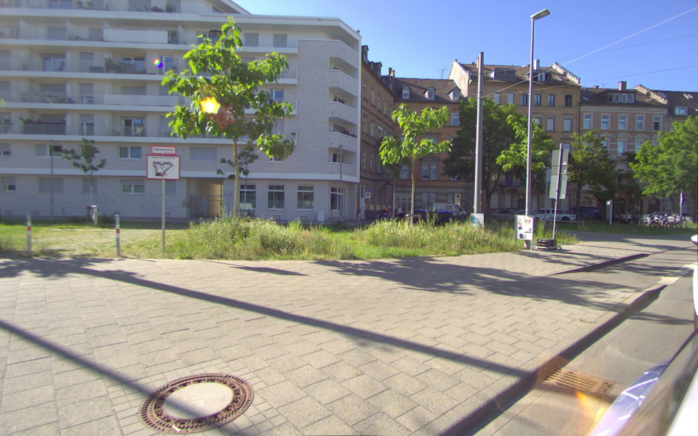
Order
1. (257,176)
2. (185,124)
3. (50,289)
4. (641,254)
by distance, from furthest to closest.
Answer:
(257,176), (641,254), (185,124), (50,289)

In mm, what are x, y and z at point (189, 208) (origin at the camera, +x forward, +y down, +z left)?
(35113, -485, 15047)

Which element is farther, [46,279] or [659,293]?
[659,293]

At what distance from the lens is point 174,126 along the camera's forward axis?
10.9 metres

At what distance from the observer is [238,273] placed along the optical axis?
272 inches

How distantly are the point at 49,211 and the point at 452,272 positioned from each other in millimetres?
39870

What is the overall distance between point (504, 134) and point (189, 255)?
97.9ft

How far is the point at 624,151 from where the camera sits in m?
51.3

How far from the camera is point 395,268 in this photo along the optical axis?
796 centimetres

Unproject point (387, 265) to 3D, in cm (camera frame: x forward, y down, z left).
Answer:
(836, 114, -100)

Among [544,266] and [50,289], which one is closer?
[50,289]

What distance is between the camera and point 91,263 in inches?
294

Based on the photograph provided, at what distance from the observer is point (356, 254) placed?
9.45 m

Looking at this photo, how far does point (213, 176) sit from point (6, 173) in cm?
1895

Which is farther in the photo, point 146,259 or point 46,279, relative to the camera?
point 146,259

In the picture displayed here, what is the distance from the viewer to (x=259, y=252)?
31.4ft

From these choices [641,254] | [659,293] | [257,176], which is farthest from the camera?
[257,176]

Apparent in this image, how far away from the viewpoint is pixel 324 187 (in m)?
34.6

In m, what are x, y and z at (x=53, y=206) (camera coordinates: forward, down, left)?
(33.95, -0.64, 27.34)

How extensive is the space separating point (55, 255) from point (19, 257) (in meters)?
0.60

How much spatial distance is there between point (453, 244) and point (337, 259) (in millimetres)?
4466

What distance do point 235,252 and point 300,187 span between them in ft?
85.6

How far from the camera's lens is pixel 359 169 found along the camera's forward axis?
37.2 m
